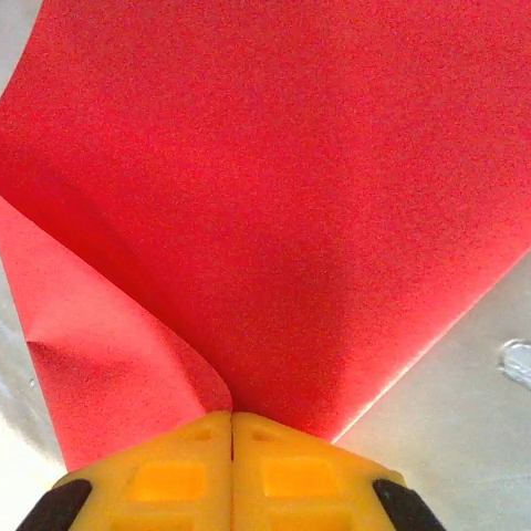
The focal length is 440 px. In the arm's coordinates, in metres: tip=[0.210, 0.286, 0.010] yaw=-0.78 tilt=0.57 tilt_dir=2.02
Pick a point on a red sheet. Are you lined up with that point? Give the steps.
Red sheet: pixel (250, 199)
Where the gripper would land: (235, 432)
Gap right in the image: about 0.004 m
Gap up in the image: about 0.050 m
Image right, in the arm's axes = (cos(yaw), sin(yaw)) = (cos(-0.78), sin(-0.78)) = (0.711, -0.703)
Image up, in the arm's axes = (-sin(yaw), cos(yaw)) = (0.703, 0.711)
Move = gap right * image right + gap up * image up = 0.004 * (0.711, -0.703) + 0.050 * (0.703, 0.711) = (0.038, 0.033) m
Target = tip + move = (0.210, 0.286) + (0.038, 0.033) = (0.248, 0.319) m
Length of the move = sqrt(0.038^2 + 0.033^2) = 0.050 m
Lined up (within 0.02 m)? 0.050 >= 0.02, so no
